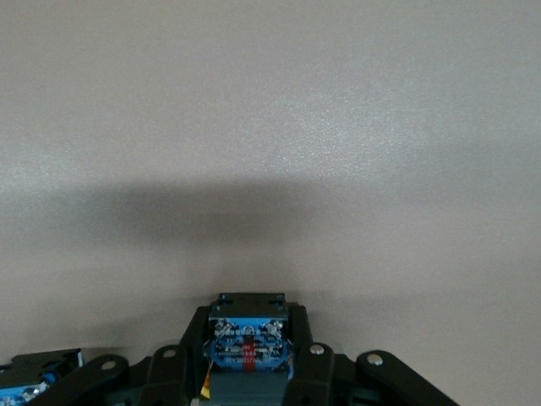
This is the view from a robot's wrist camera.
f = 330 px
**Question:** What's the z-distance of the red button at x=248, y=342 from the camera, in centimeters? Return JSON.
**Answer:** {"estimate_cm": 13.5}

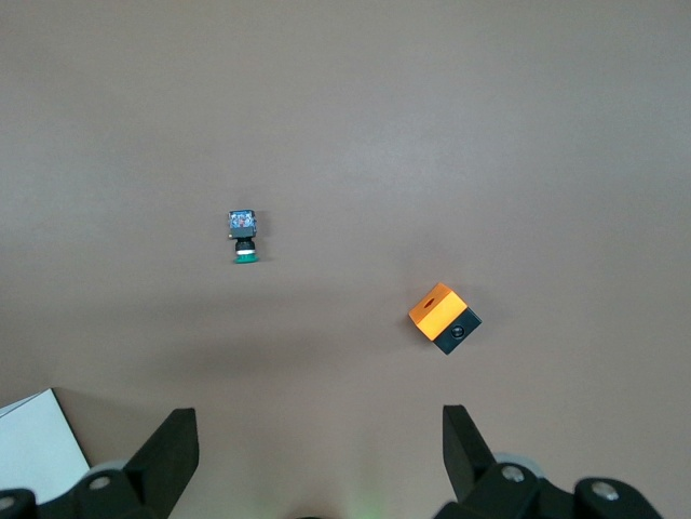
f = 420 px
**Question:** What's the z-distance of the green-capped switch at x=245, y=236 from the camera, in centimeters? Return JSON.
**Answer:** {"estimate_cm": 62.5}

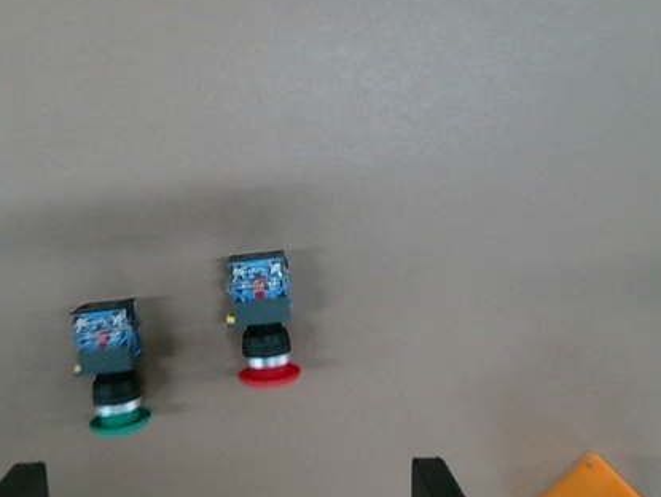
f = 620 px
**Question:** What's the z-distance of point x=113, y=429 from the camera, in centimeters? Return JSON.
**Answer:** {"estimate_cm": 36.1}

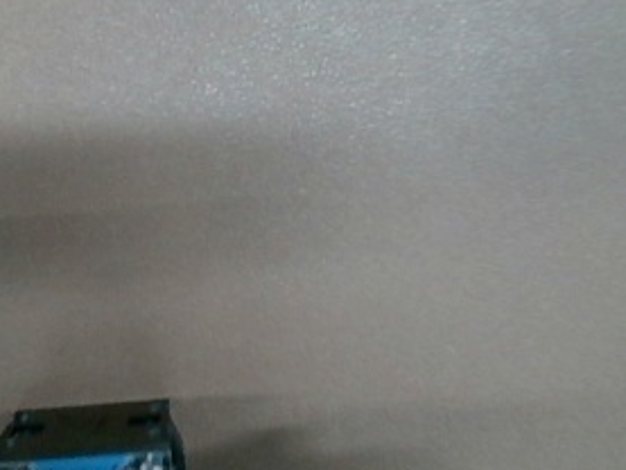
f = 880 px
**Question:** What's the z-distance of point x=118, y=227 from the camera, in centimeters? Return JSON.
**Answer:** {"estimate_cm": 17.2}

